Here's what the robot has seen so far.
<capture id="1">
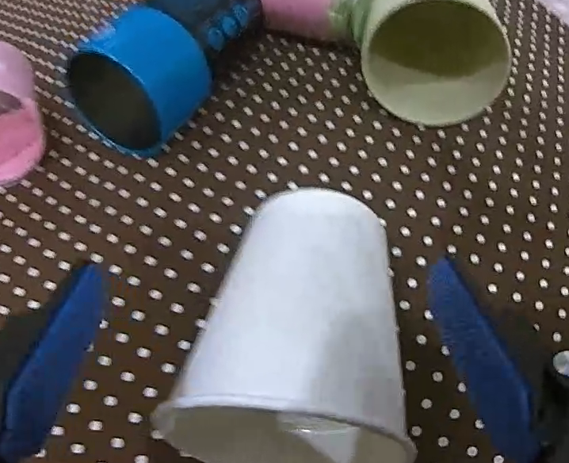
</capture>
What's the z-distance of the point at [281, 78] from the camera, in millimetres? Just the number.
287
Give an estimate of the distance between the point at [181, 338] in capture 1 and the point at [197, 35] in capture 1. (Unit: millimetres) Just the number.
145
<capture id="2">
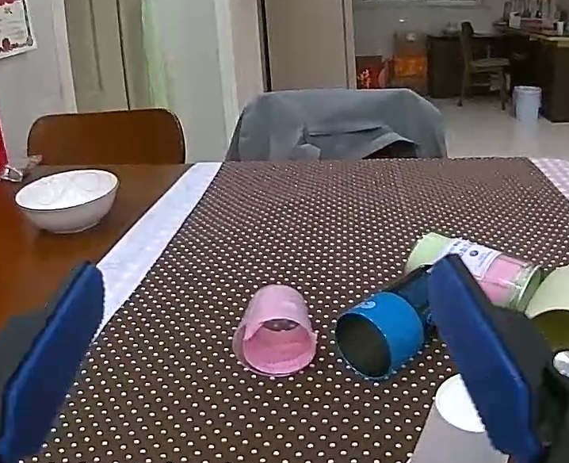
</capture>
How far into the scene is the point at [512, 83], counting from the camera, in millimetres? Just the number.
4132
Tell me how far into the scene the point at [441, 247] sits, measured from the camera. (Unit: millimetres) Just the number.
483
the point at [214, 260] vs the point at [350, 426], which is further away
point at [214, 260]
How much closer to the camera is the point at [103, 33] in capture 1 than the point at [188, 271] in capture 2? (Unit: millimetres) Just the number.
384
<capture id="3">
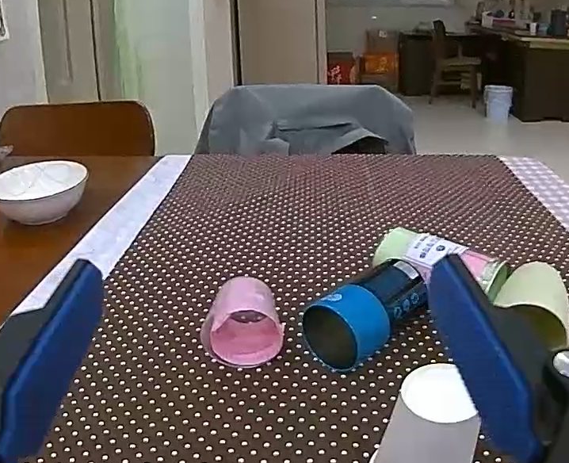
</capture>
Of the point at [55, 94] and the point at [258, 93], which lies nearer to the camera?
point at [258, 93]
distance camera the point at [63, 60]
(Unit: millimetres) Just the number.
2233
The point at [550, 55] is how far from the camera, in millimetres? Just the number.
3417
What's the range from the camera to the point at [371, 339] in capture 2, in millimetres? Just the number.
419
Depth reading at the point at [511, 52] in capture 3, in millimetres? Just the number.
3715
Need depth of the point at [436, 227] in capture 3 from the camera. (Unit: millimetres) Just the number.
656
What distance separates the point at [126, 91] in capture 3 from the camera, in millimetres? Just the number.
2370
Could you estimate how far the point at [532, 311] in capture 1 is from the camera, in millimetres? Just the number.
194
